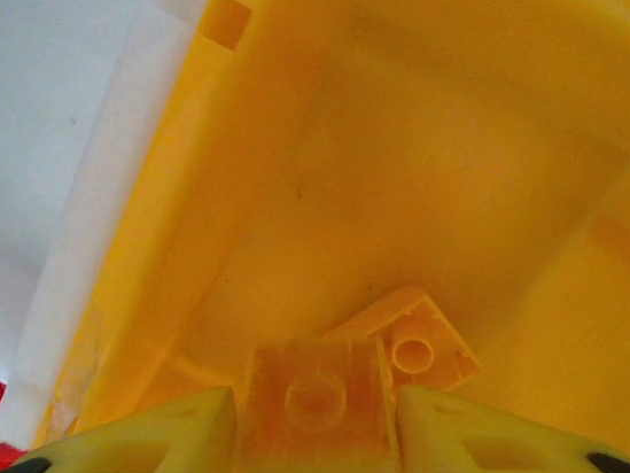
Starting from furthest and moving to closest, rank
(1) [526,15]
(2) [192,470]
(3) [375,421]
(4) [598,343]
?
1. (4) [598,343]
2. (1) [526,15]
3. (3) [375,421]
4. (2) [192,470]

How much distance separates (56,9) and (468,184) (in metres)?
0.149

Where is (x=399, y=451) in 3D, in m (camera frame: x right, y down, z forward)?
(0.016, 0.040, 0.084)

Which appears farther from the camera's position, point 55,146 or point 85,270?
point 55,146

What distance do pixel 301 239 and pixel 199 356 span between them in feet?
0.208

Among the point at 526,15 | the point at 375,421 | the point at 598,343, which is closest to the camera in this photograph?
the point at 375,421

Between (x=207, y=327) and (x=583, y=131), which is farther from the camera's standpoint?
(x=207, y=327)

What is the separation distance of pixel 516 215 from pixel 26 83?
0.575 feet

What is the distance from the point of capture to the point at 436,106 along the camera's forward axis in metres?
0.142

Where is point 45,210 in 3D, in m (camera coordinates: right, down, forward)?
(-0.104, -0.010, 0.171)

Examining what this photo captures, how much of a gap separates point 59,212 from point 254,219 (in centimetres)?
7.8

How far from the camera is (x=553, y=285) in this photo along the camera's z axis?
0.153 m

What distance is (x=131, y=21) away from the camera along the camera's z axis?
14.6cm

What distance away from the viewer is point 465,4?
0.134 meters

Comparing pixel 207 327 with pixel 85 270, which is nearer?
pixel 85 270

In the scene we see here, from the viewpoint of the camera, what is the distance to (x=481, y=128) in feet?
0.466

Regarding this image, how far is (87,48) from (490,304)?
164 millimetres

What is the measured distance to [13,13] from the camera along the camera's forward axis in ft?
0.495

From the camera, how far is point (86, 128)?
159mm

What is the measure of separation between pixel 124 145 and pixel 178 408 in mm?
48

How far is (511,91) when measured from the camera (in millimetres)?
138

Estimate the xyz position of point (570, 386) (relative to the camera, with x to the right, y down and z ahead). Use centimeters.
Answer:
(9.2, 5.4, 16.1)

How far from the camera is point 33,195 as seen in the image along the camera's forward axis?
16.9cm
